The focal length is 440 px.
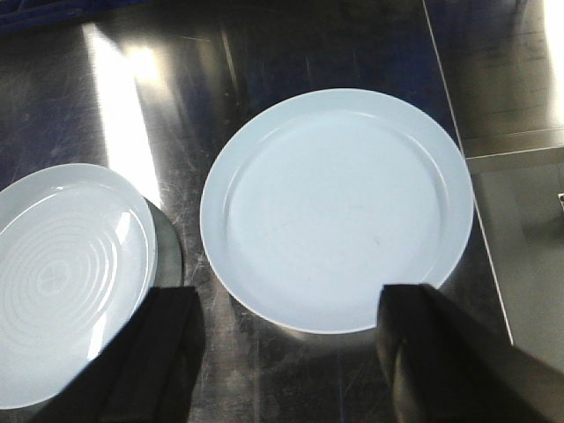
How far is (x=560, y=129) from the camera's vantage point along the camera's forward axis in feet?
2.476

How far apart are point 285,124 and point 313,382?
0.190 metres

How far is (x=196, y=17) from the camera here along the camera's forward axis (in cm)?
45.3

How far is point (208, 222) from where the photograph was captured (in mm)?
313

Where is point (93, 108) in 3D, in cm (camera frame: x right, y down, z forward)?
(-17.9, -8.4, 42.1)

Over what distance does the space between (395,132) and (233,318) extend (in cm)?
17.8

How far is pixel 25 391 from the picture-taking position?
28.7 cm

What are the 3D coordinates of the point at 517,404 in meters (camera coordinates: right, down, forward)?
(0.035, 0.031, 0.065)

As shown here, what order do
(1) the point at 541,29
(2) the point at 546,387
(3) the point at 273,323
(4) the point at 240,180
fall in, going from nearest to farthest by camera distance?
(2) the point at 546,387 → (3) the point at 273,323 → (4) the point at 240,180 → (1) the point at 541,29

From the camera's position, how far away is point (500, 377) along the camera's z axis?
69 mm

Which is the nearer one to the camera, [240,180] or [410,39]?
[240,180]

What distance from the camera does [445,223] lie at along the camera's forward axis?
0.285 meters

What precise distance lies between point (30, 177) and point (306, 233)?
0.790 ft

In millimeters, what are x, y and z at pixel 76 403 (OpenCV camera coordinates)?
(-31, 32, 68)

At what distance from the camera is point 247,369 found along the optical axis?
10.89 inches

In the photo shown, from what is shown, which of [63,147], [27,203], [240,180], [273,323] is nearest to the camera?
[273,323]

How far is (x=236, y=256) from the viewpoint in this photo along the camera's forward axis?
30.9cm

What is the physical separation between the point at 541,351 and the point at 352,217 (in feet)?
2.694

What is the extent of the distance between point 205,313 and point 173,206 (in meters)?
0.093

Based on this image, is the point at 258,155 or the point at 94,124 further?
the point at 94,124

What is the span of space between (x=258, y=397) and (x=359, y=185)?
0.509ft

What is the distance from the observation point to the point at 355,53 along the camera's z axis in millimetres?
383

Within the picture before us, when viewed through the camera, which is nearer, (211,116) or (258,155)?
(258,155)
